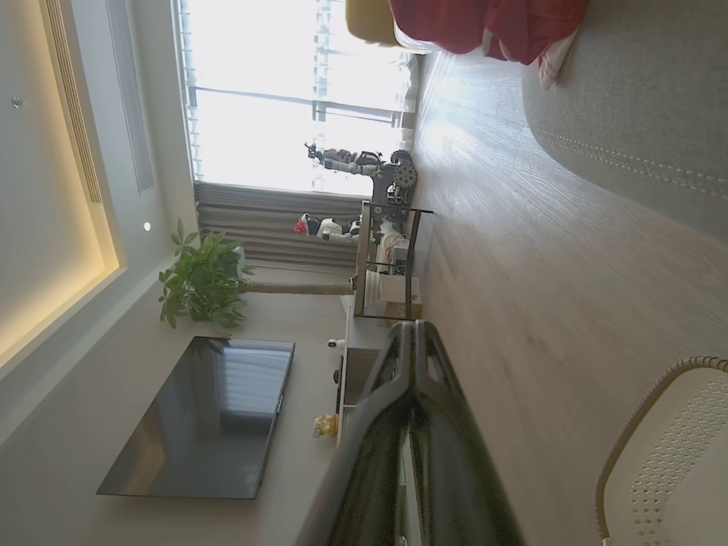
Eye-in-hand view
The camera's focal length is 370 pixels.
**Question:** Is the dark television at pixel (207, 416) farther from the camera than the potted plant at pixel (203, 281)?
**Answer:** no

